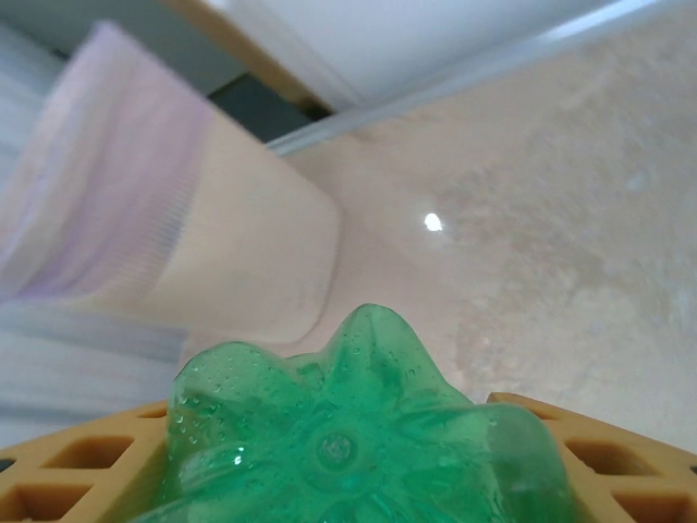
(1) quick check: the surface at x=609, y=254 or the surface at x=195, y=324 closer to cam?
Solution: the surface at x=609, y=254
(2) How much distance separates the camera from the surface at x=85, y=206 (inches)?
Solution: 12.2 inches
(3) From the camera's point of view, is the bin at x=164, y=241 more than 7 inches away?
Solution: yes
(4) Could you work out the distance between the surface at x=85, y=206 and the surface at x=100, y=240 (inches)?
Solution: 1.1 inches
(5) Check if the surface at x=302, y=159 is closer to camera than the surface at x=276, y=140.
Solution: yes
